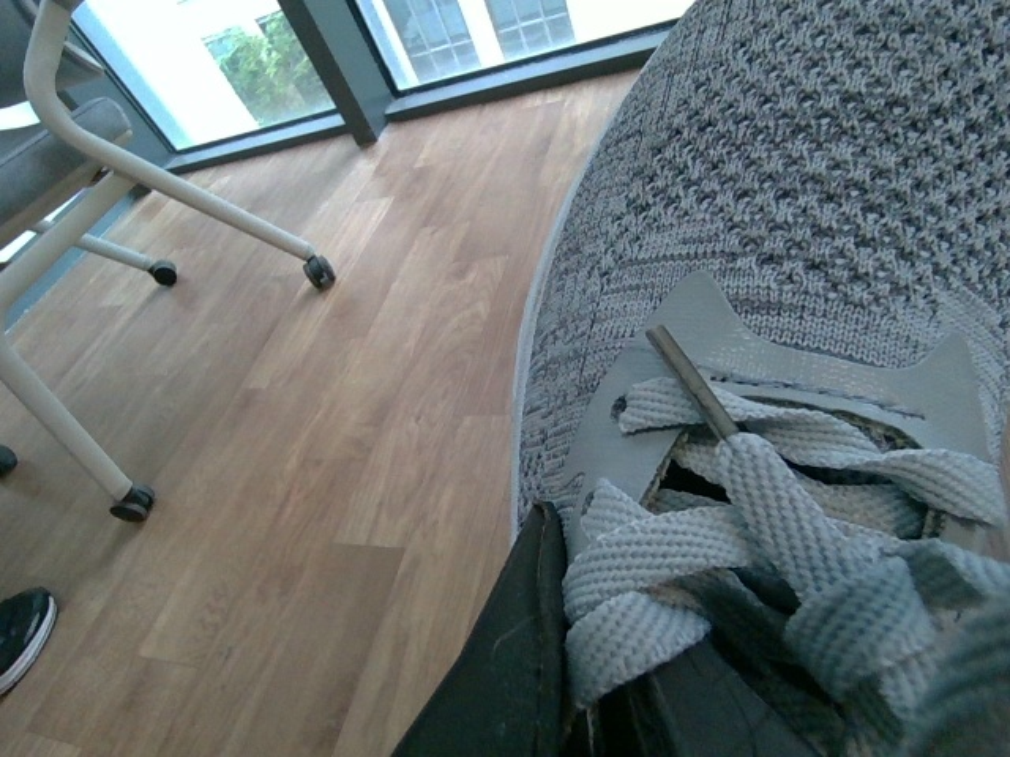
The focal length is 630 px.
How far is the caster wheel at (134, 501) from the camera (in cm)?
86.2
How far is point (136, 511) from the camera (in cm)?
90.4
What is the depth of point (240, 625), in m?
0.72
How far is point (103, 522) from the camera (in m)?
0.93
